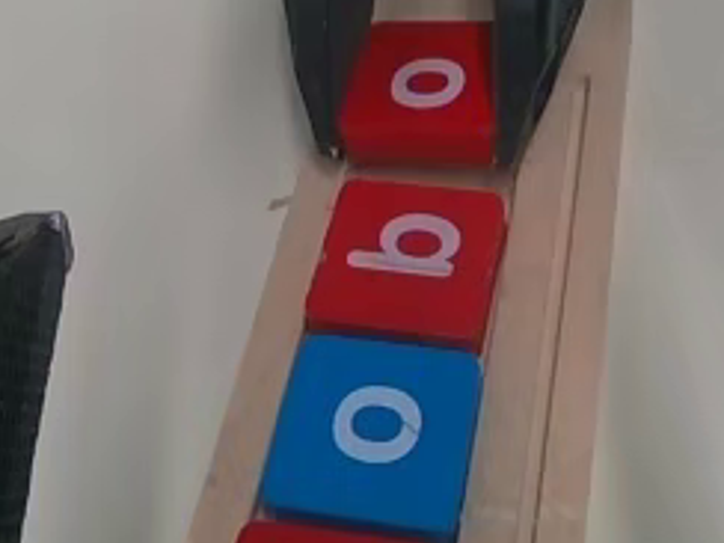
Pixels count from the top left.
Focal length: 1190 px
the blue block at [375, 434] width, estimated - 3.0 centimetres
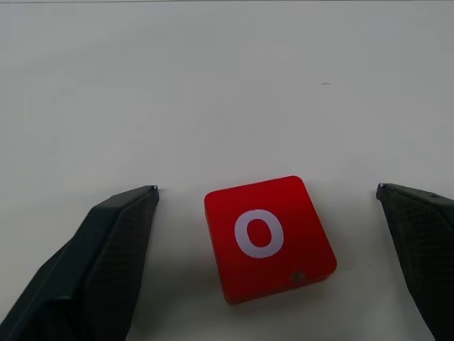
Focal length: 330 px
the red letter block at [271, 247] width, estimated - 3.2 centimetres
